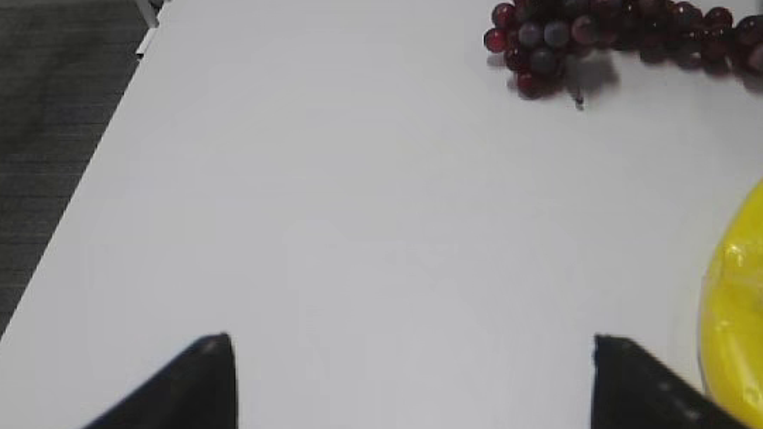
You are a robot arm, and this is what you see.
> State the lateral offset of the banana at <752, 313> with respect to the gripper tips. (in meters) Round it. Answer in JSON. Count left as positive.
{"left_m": -0.16}
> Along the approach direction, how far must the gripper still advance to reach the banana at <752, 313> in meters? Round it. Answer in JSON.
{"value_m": 0.18}
